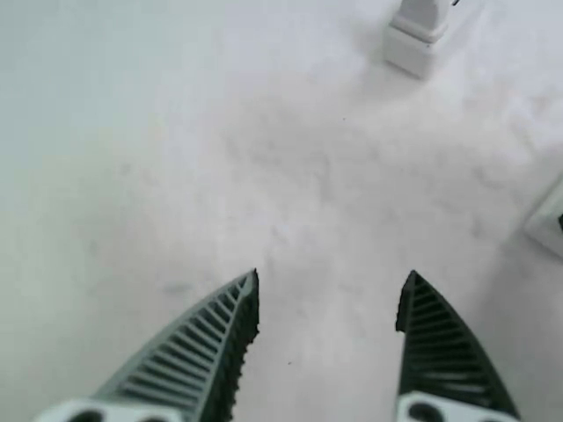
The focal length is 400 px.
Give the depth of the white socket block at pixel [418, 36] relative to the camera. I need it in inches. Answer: 7.2 inches.
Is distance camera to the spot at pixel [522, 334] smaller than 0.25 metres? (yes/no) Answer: Yes.
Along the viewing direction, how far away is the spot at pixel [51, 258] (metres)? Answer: Looks like 0.211 metres.
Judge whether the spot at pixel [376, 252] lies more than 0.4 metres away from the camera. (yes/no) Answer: No.
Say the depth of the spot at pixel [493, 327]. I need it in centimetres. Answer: The depth is 15.5 centimetres.
